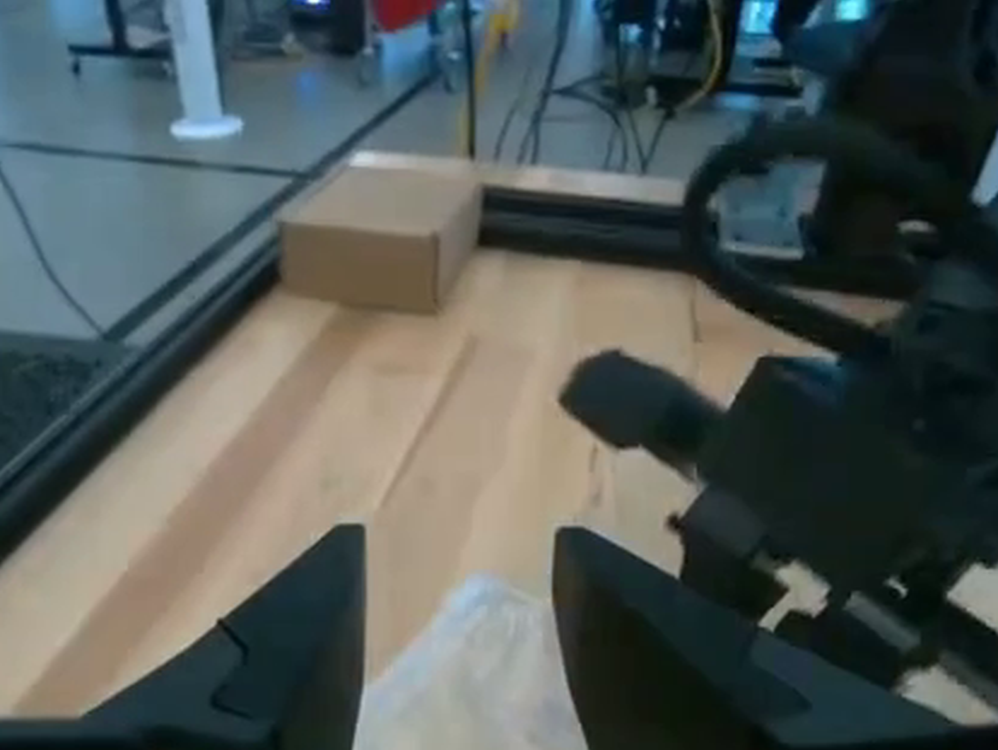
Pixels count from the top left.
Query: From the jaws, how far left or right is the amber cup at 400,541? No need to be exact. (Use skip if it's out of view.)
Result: skip
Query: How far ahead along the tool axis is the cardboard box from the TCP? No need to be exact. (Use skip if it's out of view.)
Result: That'd be 39 cm.
